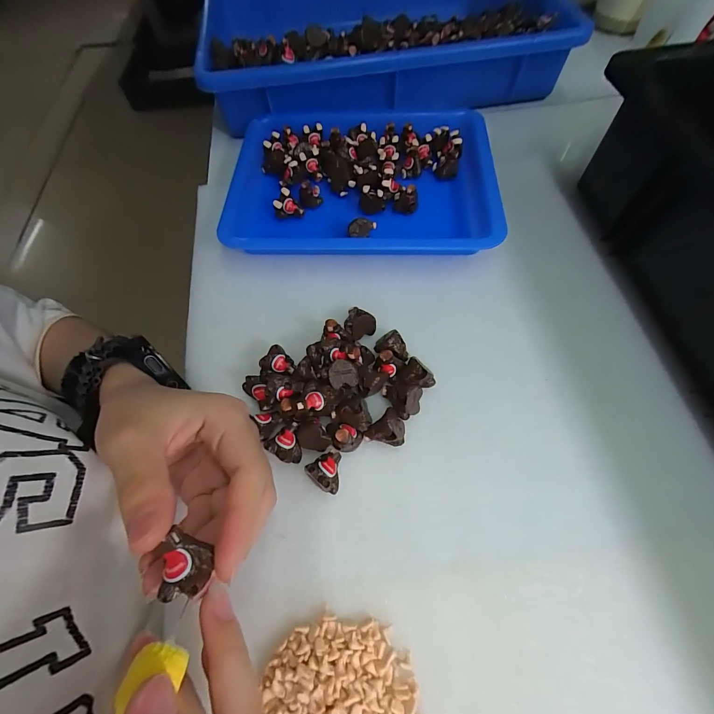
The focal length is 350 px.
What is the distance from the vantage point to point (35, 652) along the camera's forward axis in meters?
0.143

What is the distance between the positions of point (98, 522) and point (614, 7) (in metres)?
0.710

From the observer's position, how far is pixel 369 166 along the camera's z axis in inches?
11.84

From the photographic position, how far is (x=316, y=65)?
308mm

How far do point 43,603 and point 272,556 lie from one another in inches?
3.91

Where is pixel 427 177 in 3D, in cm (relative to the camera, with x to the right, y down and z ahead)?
(6.5, -16.6, 32.1)

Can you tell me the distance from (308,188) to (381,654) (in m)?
0.315

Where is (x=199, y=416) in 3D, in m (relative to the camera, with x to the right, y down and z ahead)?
(-0.077, 0.029, 0.170)

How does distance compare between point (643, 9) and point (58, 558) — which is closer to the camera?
point (58, 558)

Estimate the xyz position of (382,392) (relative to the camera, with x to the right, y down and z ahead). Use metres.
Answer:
(0.017, 0.023, 0.227)

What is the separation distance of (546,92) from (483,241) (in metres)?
0.254

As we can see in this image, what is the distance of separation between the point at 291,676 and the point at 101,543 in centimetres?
11.5

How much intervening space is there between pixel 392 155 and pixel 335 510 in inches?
11.41

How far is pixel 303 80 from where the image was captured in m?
0.317

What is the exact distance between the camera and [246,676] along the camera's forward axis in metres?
0.124

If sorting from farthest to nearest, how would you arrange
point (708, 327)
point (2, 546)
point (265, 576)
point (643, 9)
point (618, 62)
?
point (643, 9), point (708, 327), point (618, 62), point (265, 576), point (2, 546)

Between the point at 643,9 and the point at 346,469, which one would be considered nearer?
the point at 346,469

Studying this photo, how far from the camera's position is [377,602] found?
191mm

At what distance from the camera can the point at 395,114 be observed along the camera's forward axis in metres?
0.325

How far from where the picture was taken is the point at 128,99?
1.674m

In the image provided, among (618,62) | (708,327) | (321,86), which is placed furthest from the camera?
(321,86)

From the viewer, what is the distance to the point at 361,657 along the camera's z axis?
0.169 metres
